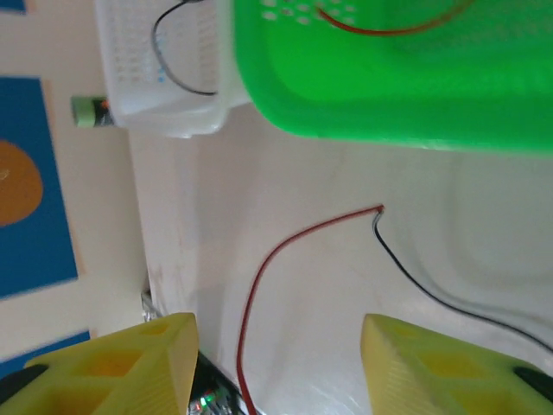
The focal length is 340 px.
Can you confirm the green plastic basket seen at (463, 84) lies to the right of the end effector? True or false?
true
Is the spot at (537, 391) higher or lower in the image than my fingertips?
lower
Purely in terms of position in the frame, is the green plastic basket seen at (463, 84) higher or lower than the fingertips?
higher
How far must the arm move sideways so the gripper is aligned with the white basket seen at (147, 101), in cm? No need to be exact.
left by 15 centimeters
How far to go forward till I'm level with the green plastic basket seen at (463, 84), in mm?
125 millimeters
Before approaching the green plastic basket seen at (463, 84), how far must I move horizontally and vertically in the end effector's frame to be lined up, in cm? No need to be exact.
right by 10 centimeters, up by 5 centimeters
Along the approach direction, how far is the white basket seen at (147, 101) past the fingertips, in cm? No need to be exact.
34 centimeters
